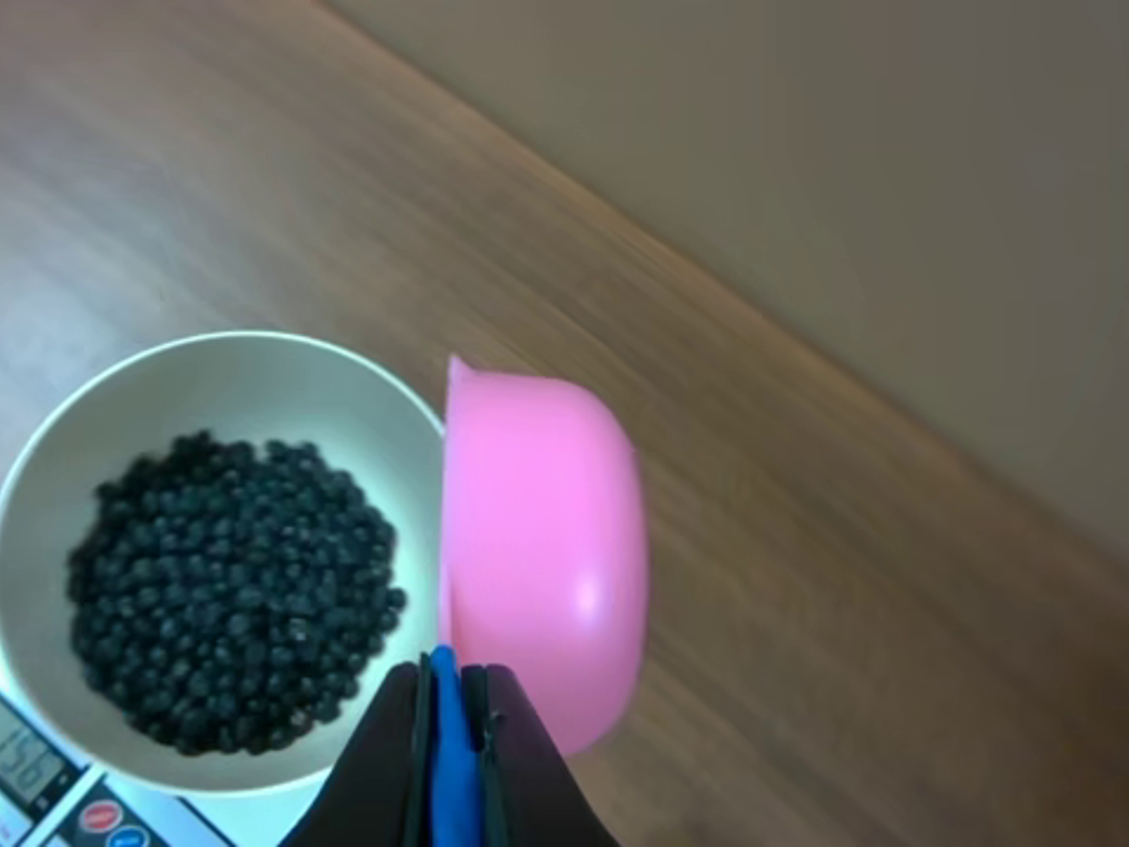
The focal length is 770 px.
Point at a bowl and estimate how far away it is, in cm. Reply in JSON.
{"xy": [264, 387], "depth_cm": 32.5}
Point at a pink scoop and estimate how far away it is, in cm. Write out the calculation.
Pixel: (542, 518)
Edges: (440, 553), (645, 562)
Span in pixels = sqrt((645 - 440)^2 + (562 - 553)^2) = 205 px
Physical span: about 3.5 cm
Distance from the camera = focal length * physical span / span in pixels = 770 * 3.5 / 205 = 13.1 cm
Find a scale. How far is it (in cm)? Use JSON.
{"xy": [15, 789], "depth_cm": 29.6}
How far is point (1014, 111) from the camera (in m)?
0.33
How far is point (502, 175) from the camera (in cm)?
50.1
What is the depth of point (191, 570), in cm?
29.9
